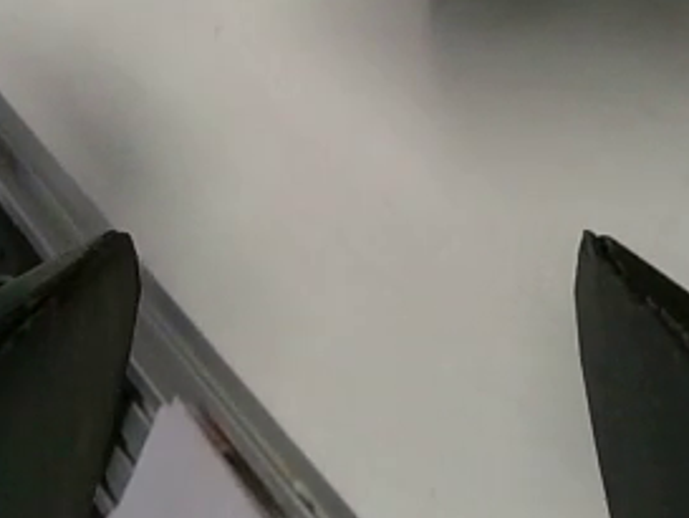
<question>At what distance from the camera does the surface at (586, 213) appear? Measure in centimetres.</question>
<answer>34.1</answer>
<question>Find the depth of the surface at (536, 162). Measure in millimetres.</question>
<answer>355</answer>
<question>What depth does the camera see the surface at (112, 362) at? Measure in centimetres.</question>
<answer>14.2</answer>
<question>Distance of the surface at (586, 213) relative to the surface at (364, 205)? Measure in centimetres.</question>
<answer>10.8</answer>
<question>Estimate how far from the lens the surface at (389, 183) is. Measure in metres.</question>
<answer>0.407</answer>
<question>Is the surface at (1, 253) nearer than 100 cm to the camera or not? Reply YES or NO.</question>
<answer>YES</answer>
